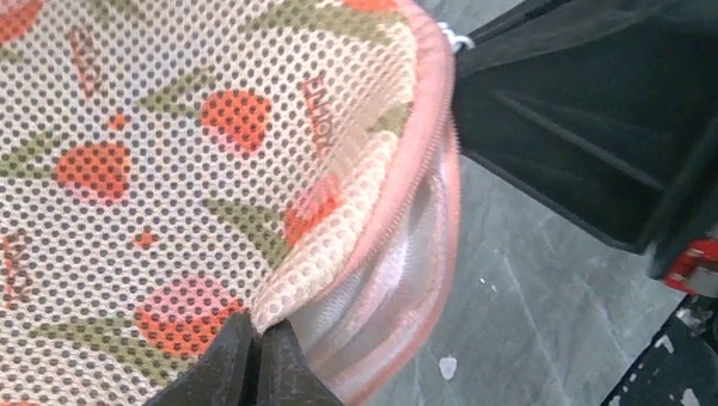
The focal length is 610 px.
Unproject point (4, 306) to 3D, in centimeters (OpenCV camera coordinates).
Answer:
(-9.3, 2.7, 14.8)

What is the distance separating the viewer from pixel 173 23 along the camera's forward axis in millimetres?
172

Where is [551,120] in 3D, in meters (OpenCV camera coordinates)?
(0.046, -0.020, 0.155)

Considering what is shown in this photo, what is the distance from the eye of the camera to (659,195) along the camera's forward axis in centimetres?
14.5

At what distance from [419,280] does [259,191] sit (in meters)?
0.048

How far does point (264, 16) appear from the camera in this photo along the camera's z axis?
169 mm

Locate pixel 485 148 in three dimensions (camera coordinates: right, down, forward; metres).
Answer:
(0.034, -0.015, 0.174)

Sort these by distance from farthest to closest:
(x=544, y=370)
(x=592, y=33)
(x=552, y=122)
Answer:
1. (x=544, y=370)
2. (x=552, y=122)
3. (x=592, y=33)

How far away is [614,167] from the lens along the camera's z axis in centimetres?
14.9

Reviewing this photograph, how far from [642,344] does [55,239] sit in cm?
27.7

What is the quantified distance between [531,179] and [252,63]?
8.2 centimetres

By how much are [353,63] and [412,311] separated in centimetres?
6.6

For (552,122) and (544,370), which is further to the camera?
(544,370)

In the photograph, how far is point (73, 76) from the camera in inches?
6.69

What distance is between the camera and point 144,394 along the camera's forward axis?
0.468ft

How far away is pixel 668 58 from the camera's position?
133 millimetres

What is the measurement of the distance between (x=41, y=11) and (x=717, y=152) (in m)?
0.177

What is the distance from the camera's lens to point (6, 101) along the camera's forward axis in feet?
0.546

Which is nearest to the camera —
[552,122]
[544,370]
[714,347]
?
[552,122]

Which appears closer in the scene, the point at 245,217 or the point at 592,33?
the point at 592,33

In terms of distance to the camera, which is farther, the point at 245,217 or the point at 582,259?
the point at 582,259

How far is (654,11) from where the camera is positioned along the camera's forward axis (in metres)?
0.118

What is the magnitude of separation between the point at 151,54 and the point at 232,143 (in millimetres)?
37
